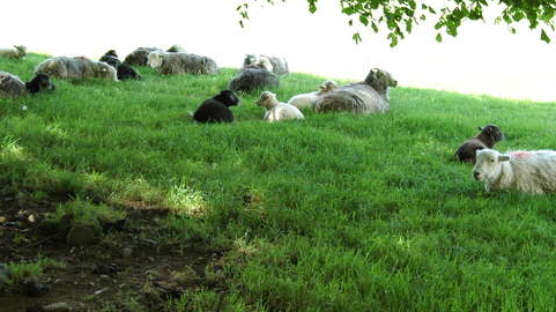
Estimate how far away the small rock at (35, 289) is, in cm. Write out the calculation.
Edges: (20, 287), (50, 287)
True span ≈ 22.0 cm
Apparent span = 50 - 20 = 30 px
Focal length ≈ 510 px
Distance from the camera = focal length × true span / apparent span = 510 × 22.0 / 30 = 374.0 cm
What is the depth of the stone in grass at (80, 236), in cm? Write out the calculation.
Edges: (67, 234), (98, 234)
True span ≈ 29.0 cm
Apparent span = 98 - 67 = 31 px
Distance from the camera = focal length × true span / apparent span = 510 × 29.0 / 31 = 477.1 cm
